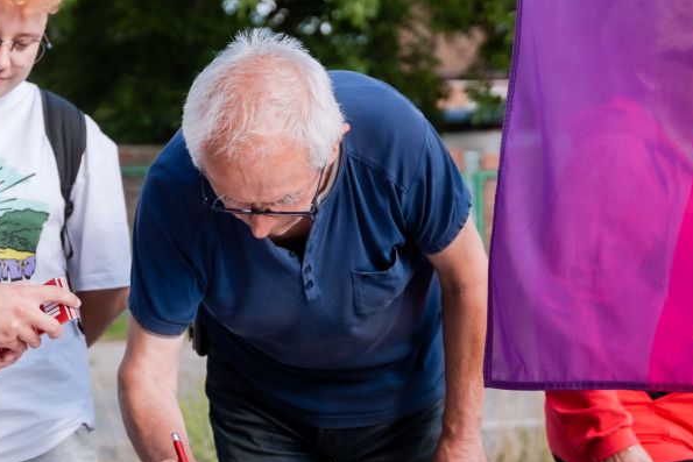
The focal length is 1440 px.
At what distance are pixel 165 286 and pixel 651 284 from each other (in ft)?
3.24

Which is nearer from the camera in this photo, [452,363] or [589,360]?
[589,360]

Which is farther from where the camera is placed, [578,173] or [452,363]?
[452,363]

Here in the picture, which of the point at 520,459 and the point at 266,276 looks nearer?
the point at 266,276

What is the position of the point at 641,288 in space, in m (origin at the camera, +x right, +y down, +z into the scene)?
(0.49, 0.10, 2.50)

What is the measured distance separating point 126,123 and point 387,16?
12.0 feet

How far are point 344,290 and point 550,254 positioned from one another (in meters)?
0.51

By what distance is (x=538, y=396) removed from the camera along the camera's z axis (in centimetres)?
649

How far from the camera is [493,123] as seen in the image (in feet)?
66.9

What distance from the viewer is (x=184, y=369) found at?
957 centimetres

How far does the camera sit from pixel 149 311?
9.68 feet

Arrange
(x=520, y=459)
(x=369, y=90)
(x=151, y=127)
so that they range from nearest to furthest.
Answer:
(x=369, y=90) → (x=520, y=459) → (x=151, y=127)

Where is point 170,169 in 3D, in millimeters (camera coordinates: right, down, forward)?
(-357, -125, 2913)

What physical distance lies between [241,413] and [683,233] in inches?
49.9

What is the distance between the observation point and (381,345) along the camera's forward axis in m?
3.16

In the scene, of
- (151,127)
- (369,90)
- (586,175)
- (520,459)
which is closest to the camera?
(586,175)

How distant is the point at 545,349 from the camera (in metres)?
2.60

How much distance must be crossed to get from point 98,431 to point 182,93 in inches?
393

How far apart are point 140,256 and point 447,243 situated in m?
0.63

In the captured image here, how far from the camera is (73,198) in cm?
328

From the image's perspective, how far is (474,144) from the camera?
21.6 m

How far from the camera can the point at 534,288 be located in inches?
103

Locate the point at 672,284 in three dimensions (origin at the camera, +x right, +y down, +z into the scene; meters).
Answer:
(0.54, 0.09, 2.46)
